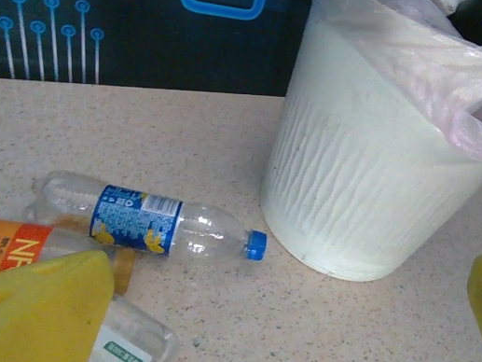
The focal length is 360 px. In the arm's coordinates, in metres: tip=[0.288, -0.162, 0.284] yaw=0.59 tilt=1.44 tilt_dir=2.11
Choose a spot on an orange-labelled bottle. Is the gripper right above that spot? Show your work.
Orange-labelled bottle: pixel (23, 243)
Going straight down, the gripper lands: below the image
Offset right in the image ≈ -0.156 m
Offset up in the image ≈ 0.130 m
Image right, in the arm's axes = (cos(yaw), sin(yaw)) = (cos(0.59), sin(0.59)) = (0.831, 0.556)
Image up, in the arm's axes = (-sin(yaw), cos(yaw)) = (-0.556, 0.831)
Move = offset right * image right + offset up * image up = -0.156 * (0.831, 0.556) + 0.130 * (-0.556, 0.831) = (-0.202, 0.021) m
Goal = tip + move = (0.288, -0.162) + (-0.202, 0.021) = (0.086, -0.141) m
Distance to move = sqrt((-0.202)^2 + 0.021^2) = 0.203 m
Lined up (within 0.02 m)? 0.203 >= 0.02, so no
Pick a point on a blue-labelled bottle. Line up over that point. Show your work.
Blue-labelled bottle: pixel (140, 218)
Going straight down, the gripper lands: below the image
Offset right in the image ≈ -0.080 m
Offset up in the image ≈ 0.181 m
Image right, in the arm's axes = (cos(yaw), sin(yaw)) = (cos(0.59), sin(0.59)) = (0.831, 0.556)
Image up, in the arm's axes = (-sin(yaw), cos(yaw)) = (-0.556, 0.831)
Move = offset right * image right + offset up * image up = -0.080 * (0.831, 0.556) + 0.181 * (-0.556, 0.831) = (-0.167, 0.106) m
Goal = tip + move = (0.288, -0.162) + (-0.167, 0.106) = (0.121, -0.056) m
Distance to move = sqrt((-0.167)^2 + 0.106^2) = 0.198 m
Lined up to begin with (within 0.02 m)? 0.198 >= 0.02, so no
